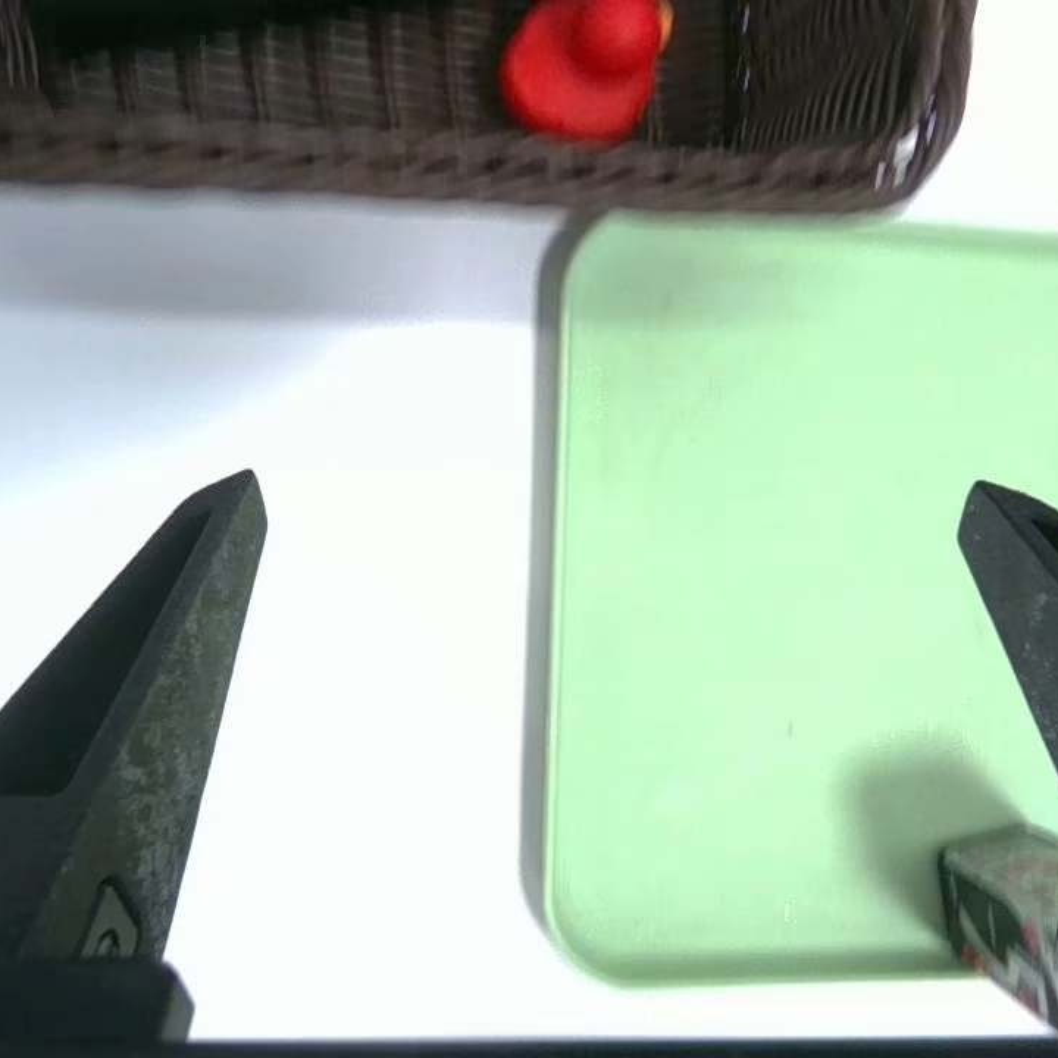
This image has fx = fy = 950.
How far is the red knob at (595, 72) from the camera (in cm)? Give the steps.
Real size ≈ 4.8 cm
Endpoints: (500, 72), (656, 72)
Size in pixels = 656 - 500 = 156 px
Distance from the camera = focal length * real size / size in pixels = 950 * 4.8 / 156 = 29.2 cm
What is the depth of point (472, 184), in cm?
22.8
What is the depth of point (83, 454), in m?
0.313
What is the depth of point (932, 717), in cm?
34.2
